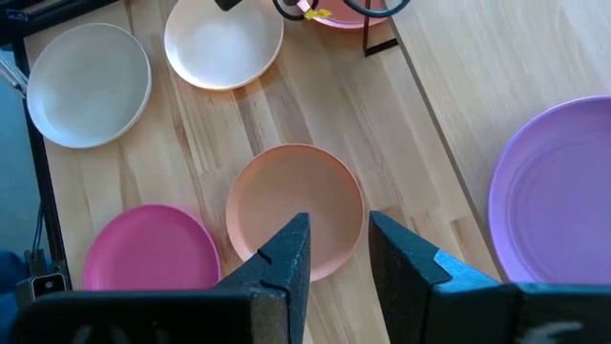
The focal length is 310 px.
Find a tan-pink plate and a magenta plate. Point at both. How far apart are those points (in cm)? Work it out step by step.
Tan-pink plate: pixel (296, 181), depth ~ 43.7 cm
Magenta plate: pixel (151, 253), depth ~ 44.2 cm
Gap in the image plane ~ 23.3 cm
Depth gap = 44.2 - 43.7 = 0.5 cm
Distance = sqrt(gap in the image plane**2 + depth gap**2) = sqrt(23.3**2 + 0.5**2) = 23.3 cm
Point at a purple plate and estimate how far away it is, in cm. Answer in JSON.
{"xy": [550, 185], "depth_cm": 26.2}
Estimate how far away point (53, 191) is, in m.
0.475
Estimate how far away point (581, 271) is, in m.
0.251
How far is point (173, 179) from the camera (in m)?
0.459
